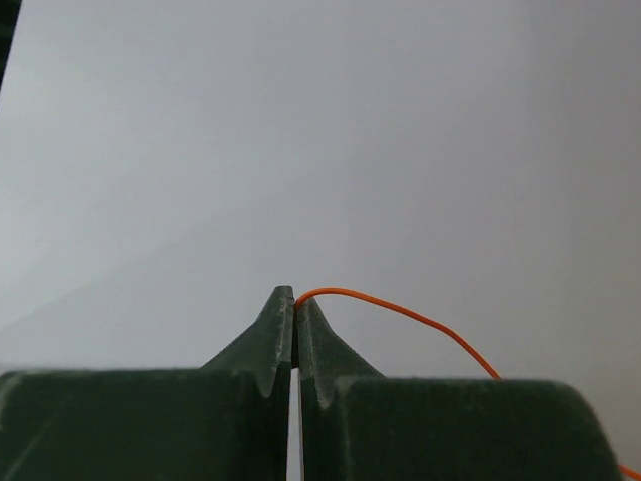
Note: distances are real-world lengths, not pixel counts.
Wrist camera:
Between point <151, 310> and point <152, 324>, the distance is 0.8 inches.
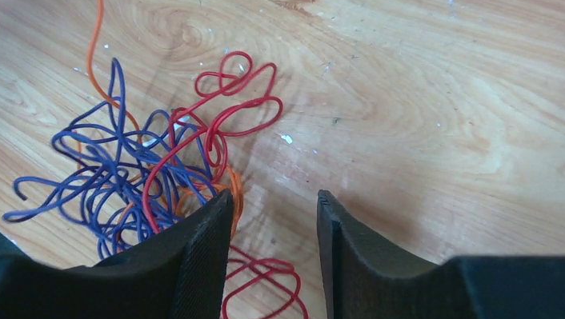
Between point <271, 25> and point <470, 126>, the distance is 4.3 inches.
